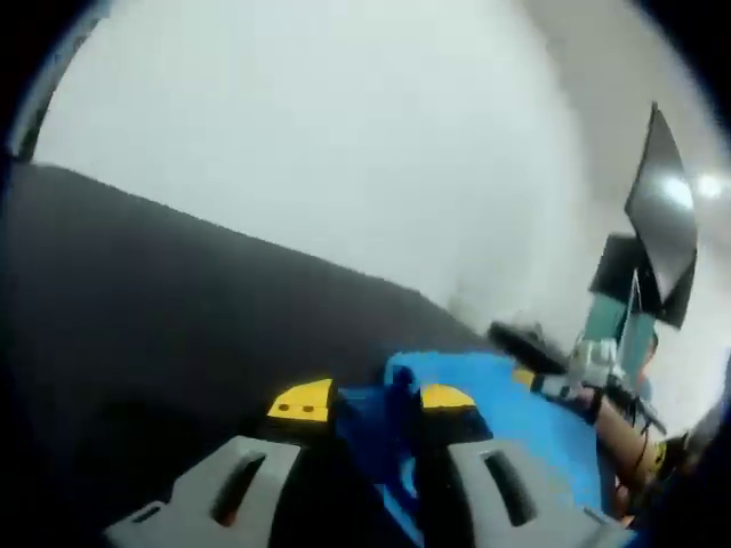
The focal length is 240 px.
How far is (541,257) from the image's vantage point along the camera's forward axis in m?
1.177

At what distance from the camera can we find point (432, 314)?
527mm

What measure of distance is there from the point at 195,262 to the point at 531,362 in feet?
4.560

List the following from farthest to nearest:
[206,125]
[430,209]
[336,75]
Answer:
1. [430,209]
2. [336,75]
3. [206,125]

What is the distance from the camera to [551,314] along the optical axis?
5.583 feet

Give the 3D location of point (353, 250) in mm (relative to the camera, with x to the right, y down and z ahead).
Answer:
(-42, -60, 593)

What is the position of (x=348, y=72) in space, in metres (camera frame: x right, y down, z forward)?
(-0.047, -0.442, 0.390)

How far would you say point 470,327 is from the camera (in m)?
1.054

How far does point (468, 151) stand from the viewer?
0.635 m

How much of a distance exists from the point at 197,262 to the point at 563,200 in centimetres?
170.8

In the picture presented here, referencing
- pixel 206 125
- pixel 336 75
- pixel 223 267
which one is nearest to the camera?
pixel 223 267

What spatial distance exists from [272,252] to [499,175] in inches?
31.45

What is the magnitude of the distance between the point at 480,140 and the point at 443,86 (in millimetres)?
224

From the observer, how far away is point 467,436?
0.061 meters

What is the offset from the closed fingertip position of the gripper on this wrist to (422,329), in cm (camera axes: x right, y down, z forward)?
(8.6, 3.7, 25.5)

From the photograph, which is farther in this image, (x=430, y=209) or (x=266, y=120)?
(x=430, y=209)

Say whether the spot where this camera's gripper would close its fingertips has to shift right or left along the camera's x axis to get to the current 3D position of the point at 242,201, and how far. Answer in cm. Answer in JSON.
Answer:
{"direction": "left", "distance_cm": 25.0}

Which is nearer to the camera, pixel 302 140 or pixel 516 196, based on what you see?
pixel 302 140

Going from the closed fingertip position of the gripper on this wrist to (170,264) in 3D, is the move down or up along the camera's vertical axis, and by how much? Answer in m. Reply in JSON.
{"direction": "up", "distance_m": 0.061}

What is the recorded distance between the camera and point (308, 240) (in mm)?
524

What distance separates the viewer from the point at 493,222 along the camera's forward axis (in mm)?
821

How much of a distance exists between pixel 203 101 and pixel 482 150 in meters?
0.783

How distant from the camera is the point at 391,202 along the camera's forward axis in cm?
58.7

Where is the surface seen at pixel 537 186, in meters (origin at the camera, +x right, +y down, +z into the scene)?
(0.791, -0.420, 0.893)

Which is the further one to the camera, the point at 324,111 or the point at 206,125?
the point at 324,111

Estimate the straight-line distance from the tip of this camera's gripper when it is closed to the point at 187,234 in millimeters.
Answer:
303

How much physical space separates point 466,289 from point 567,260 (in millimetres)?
1390
